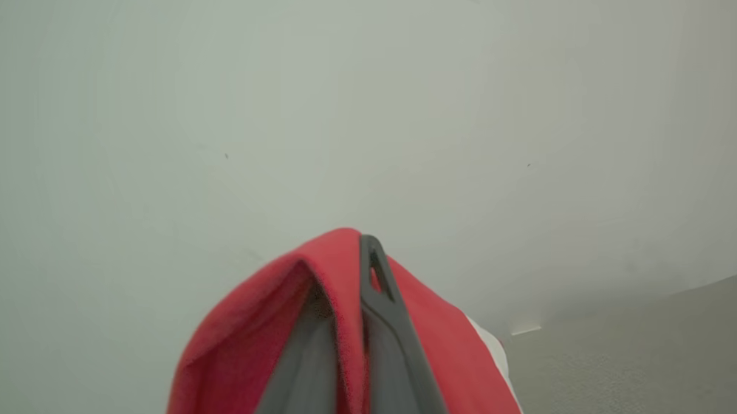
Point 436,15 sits 568 mm from the camera.
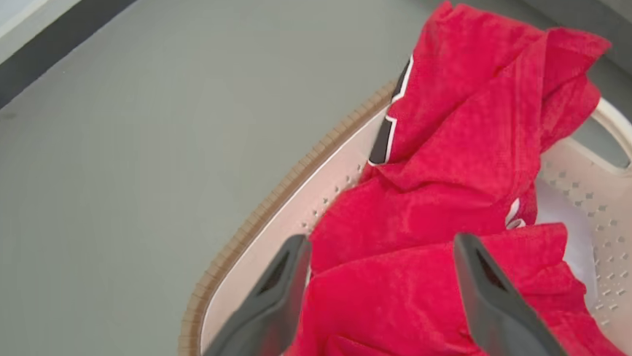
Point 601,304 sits 213 mm from the camera.
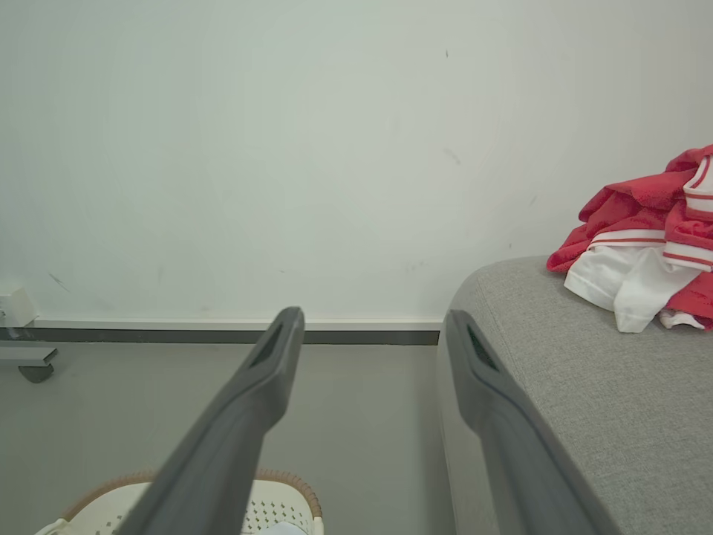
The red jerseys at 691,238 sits 266 mm from the camera.
